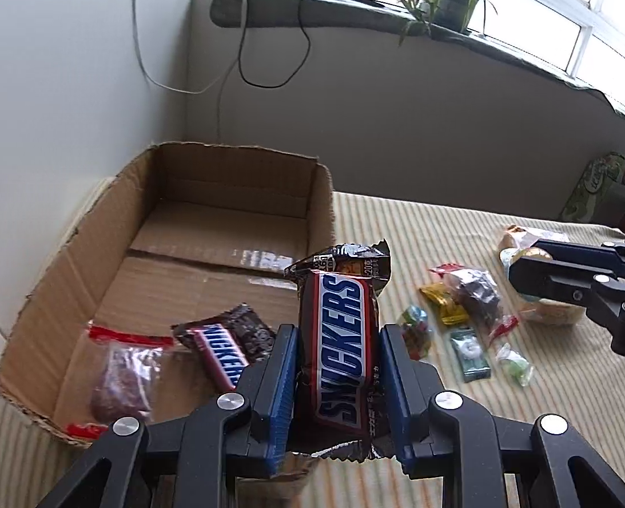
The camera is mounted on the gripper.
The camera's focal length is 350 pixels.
[request] Which is nearest the camera out of the spot at (x=243, y=301) and the spot at (x=361, y=127)? Format: JSON
[reply] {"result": "spot at (x=243, y=301)"}
[request] Is the camera more than 0.2 meters away from the spot at (x=237, y=204)? Format: JSON
[reply] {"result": true}
[request] Can you estimate how far the spot at (x=229, y=406) is from the spot at (x=390, y=84) (meters)? Format: JSON
[reply] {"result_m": 0.719}
[request] If I'm looking through this camera, how far away is the spot at (x=58, y=261) (meters)? Format: JSON
[reply] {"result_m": 0.178}
[request] What's the depth of the spot at (x=309, y=109) in this frame (meters)? Format: JSON
[reply] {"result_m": 0.689}
[request] Tell me the distance between the camera and the spot at (x=229, y=406). I need it in meters. Format: JSON
[reply] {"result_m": 0.078}
